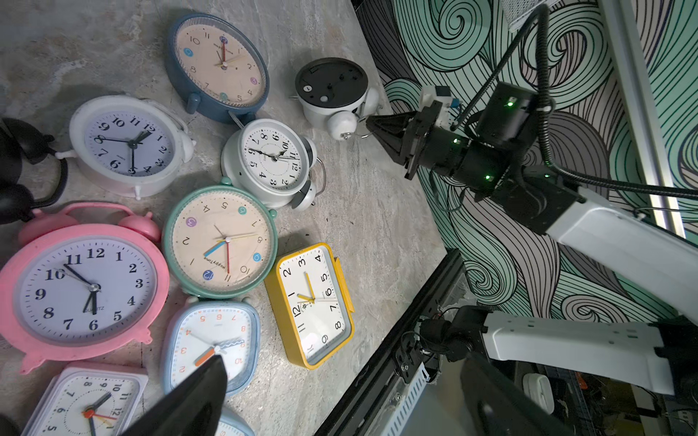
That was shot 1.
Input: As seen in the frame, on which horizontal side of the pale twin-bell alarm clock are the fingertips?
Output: right
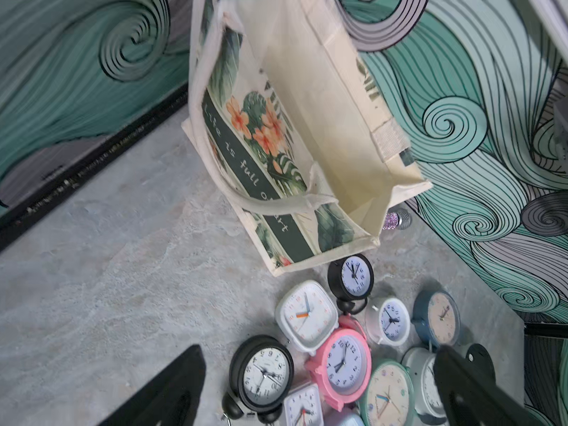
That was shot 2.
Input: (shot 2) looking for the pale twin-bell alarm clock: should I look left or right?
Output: right
